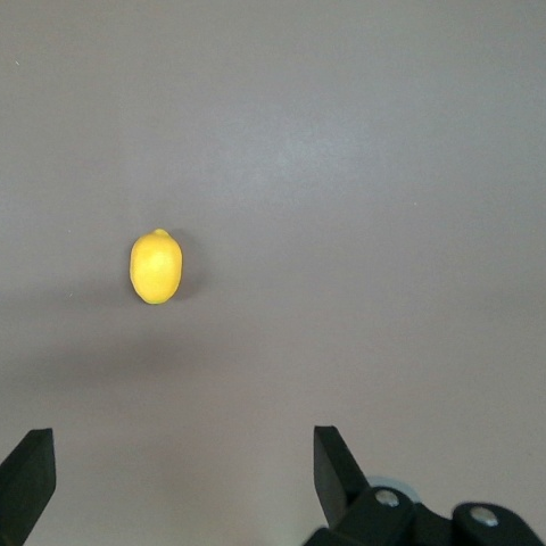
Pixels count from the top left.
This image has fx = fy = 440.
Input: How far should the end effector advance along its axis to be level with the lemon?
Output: 35 centimetres.
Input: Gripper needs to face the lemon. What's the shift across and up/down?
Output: Left 5 centimetres; up 3 centimetres.
